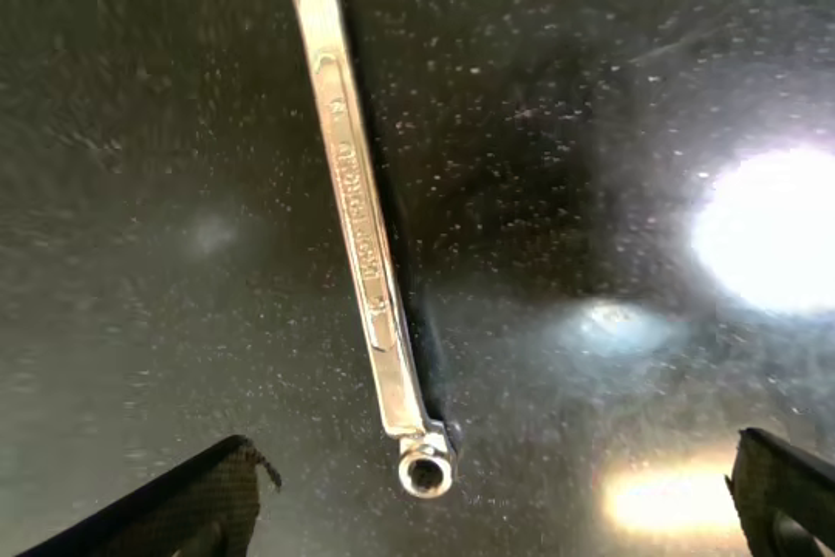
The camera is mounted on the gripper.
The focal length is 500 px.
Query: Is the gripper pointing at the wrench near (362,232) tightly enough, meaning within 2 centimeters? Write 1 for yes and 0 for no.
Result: 0
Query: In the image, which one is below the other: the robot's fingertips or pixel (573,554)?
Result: pixel (573,554)
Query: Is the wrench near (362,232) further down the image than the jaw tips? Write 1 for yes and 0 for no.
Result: 0
